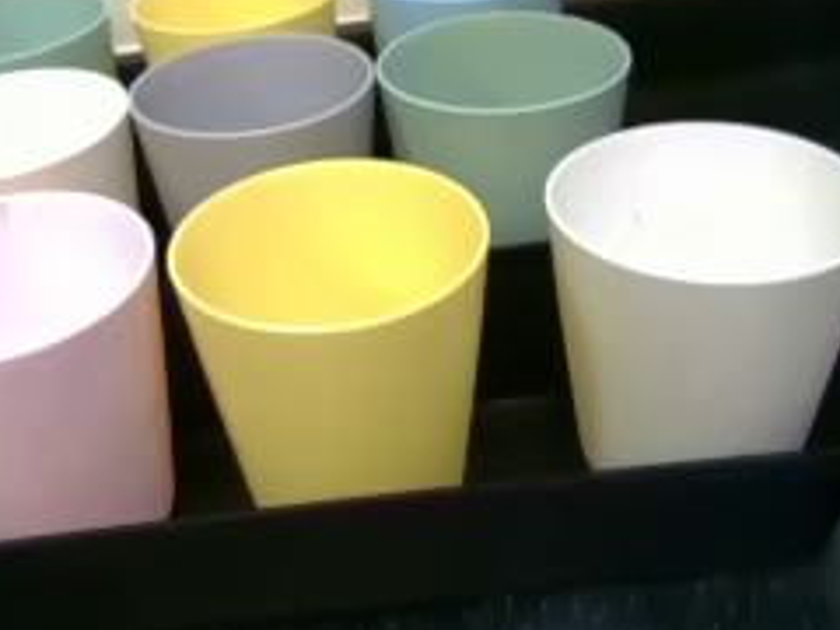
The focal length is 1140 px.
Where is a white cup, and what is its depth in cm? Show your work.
Position in the image: (715, 218)
Edges: (707, 123), (740, 454)
Size in the image = sqrt((740 - 707)^2 + (454 - 123)^2) = 333 px
Physical size: about 8.2 cm
Depth = focal length * physical size / size in the image = 1140 * 8.2 / 333 = 28.1 cm
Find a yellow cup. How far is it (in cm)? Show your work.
Position in the image: (327, 257)
Edges: (318, 161), (357, 495)
Size in the image = sqrt((357 - 318)^2 + (495 - 161)^2) = 336 px
Physical size: about 8.4 cm
Depth = focal length * physical size / size in the image = 1140 * 8.4 / 336 = 28.5 cm
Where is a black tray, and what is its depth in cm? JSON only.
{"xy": [544, 523], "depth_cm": 26.8}
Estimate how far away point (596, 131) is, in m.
0.32
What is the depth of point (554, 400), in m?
0.34
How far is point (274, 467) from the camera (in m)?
0.26
